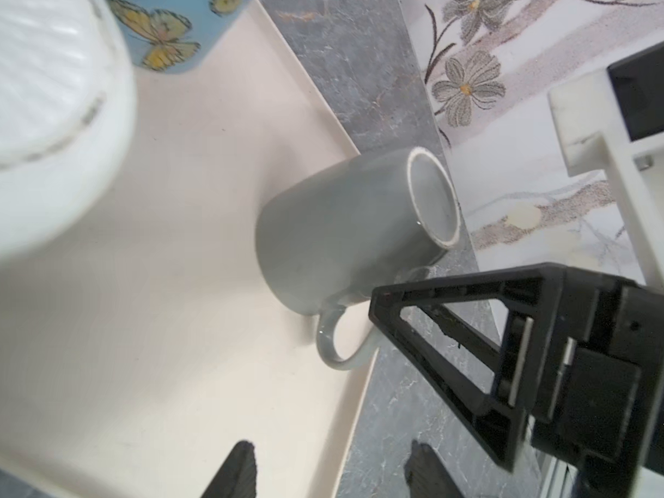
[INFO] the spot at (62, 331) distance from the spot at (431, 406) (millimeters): 287
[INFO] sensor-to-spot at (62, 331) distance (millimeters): 142
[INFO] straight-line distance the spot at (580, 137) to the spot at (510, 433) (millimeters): 100
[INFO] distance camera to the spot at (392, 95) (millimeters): 422
